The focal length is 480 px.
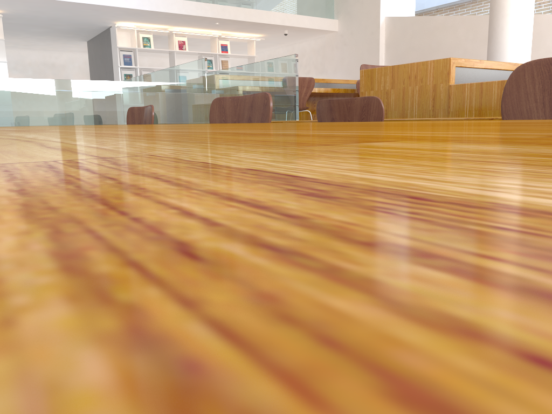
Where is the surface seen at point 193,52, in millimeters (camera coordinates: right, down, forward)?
(-1588, -2965, 9176)

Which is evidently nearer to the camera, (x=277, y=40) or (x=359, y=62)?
(x=359, y=62)

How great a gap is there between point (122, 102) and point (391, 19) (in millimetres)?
6928

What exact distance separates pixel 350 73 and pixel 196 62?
4937 millimetres

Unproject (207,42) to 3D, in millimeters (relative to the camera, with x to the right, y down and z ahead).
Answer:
(-1516, -3633, 10547)

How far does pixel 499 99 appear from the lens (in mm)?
2561

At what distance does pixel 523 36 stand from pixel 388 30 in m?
4.00

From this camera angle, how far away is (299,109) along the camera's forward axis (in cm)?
492

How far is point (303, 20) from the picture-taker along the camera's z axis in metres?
9.06

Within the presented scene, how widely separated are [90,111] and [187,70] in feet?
8.99

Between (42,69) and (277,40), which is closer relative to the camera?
(277,40)

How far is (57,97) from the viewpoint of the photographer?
106 inches

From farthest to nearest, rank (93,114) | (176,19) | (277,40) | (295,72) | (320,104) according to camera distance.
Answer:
(277,40)
(176,19)
(295,72)
(93,114)
(320,104)

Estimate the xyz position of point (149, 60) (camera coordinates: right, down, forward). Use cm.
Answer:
(-341, -395, 1285)

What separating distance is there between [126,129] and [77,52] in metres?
12.8

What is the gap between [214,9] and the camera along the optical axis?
8.04 metres

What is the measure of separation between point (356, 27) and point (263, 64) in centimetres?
574

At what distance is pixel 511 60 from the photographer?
496 centimetres

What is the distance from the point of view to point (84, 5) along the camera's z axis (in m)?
7.04

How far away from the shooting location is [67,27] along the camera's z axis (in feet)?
28.4

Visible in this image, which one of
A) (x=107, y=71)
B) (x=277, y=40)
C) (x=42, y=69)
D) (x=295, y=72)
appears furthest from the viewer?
(x=42, y=69)

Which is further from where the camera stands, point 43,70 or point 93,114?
point 43,70

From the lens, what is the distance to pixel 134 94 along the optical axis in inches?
116
